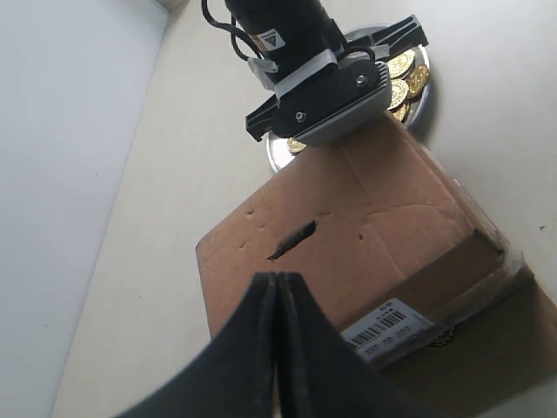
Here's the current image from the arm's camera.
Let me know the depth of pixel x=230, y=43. 692mm
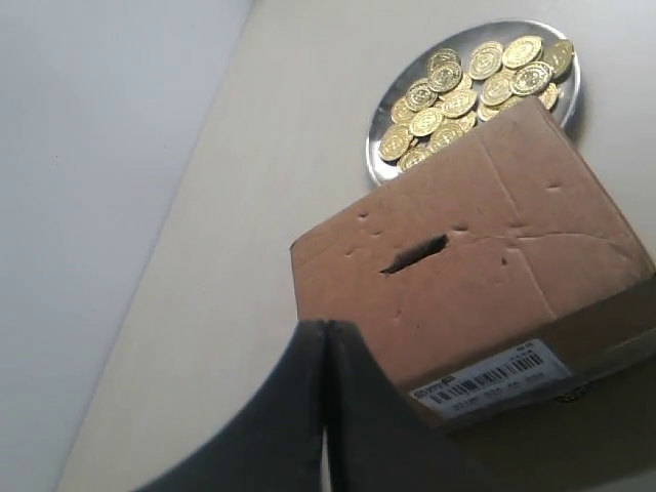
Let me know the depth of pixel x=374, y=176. 483mm
